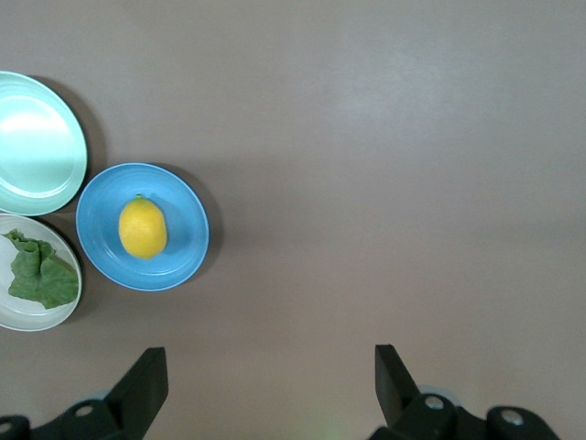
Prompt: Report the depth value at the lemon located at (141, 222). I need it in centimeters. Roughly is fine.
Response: Maybe 48 cm.

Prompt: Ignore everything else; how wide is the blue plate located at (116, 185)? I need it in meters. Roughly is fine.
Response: Around 0.20 m across.

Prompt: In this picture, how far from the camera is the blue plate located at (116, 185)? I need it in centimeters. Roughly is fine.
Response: Estimated at 52 cm.

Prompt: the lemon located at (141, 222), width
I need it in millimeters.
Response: 76 mm, roughly.

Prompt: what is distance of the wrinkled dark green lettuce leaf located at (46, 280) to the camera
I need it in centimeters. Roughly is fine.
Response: The wrinkled dark green lettuce leaf located at (46, 280) sits about 55 cm away.

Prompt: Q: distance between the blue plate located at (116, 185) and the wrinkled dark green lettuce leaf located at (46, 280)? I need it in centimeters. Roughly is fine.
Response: I'd say 19 cm.

